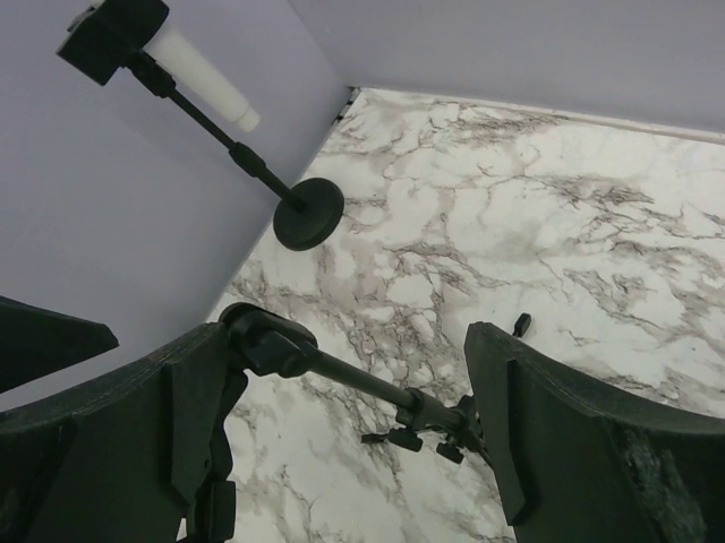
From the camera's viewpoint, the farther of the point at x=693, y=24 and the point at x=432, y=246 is the point at x=432, y=246.
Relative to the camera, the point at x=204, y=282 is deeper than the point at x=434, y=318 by 0.187 metres.
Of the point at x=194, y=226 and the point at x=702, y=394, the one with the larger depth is the point at x=194, y=226.
